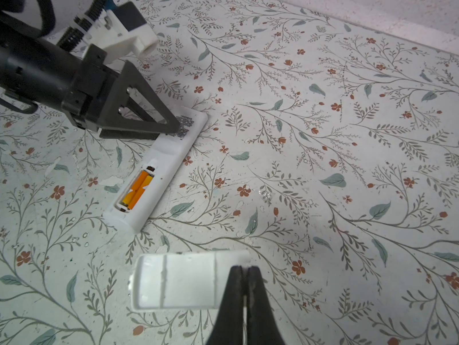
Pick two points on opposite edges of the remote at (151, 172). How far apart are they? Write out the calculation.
Physical span ≈ 18.5 cm
Edge pixels: (118, 229), (190, 108)
Span in pixels = √((190 − 118)² + (229 − 108)²) = 141 px
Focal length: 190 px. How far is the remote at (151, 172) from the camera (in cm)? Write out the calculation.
Distance from the camera = focal length × physical span / span in pixels = 190 × 18.5 / 141 = 24.9 cm
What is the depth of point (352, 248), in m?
0.221
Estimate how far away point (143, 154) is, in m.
0.287
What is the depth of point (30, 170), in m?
0.281
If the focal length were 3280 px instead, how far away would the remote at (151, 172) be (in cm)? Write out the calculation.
Distance from the camera = focal length × physical span / span in pixels = 3280 × 18.5 / 141 = 430.4 cm
